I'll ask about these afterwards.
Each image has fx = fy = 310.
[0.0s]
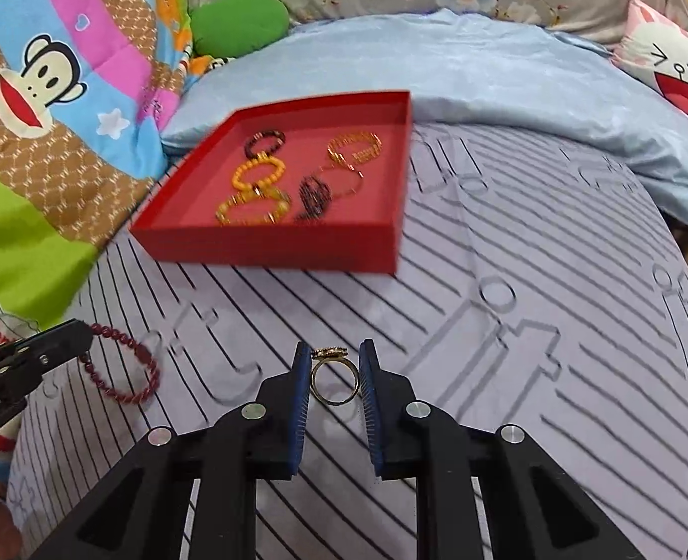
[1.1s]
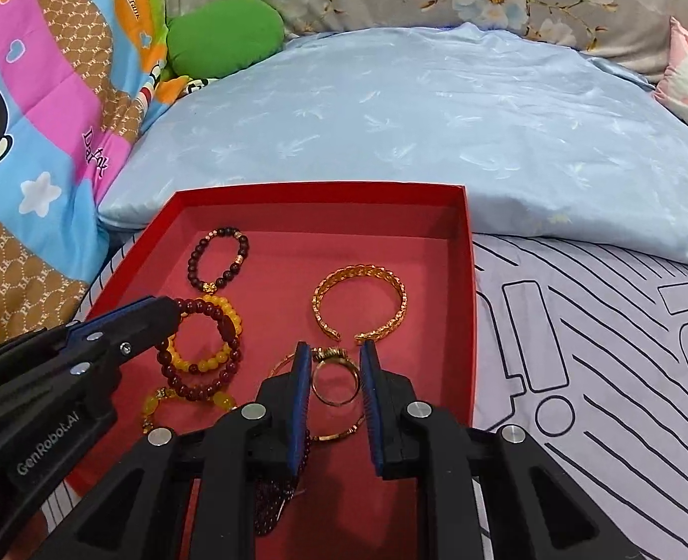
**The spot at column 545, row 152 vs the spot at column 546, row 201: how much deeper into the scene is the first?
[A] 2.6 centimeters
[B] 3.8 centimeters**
[B]

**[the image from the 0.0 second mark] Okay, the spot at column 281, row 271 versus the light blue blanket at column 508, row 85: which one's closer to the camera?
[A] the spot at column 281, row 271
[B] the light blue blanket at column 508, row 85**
[A]

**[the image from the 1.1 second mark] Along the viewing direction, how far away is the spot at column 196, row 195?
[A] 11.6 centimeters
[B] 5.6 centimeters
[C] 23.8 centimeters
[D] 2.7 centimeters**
[C]

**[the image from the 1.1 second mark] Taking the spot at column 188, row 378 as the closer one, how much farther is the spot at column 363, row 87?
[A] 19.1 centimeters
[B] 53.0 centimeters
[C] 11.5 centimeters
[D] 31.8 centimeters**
[A]

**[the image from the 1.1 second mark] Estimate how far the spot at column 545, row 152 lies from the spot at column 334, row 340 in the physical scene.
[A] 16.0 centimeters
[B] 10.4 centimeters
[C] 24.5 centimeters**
[C]

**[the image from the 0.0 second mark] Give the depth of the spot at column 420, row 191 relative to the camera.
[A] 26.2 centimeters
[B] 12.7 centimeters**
[A]

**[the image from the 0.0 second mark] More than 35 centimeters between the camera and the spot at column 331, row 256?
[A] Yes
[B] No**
[B]

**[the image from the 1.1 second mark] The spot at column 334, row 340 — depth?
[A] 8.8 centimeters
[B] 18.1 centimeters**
[B]

